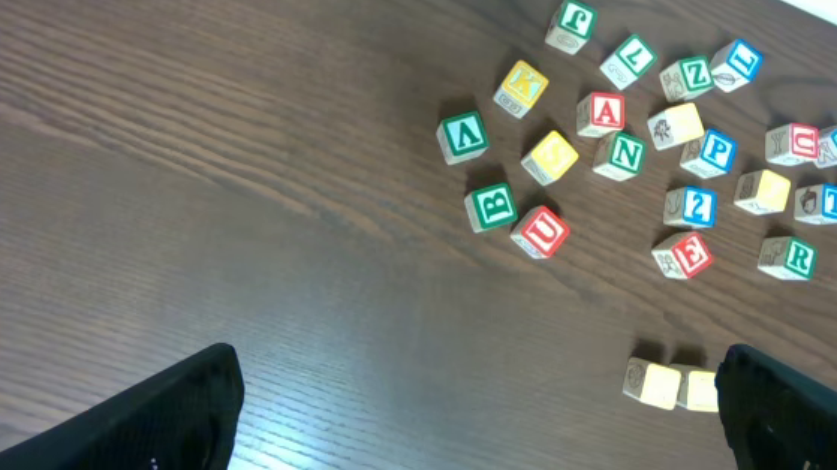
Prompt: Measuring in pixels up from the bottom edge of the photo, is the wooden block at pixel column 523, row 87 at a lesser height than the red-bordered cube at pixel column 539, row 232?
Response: No

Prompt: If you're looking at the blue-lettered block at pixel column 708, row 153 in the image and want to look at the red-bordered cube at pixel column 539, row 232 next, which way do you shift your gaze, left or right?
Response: Left

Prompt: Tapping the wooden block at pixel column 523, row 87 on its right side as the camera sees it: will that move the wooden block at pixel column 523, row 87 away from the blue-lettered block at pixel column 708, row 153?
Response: Yes

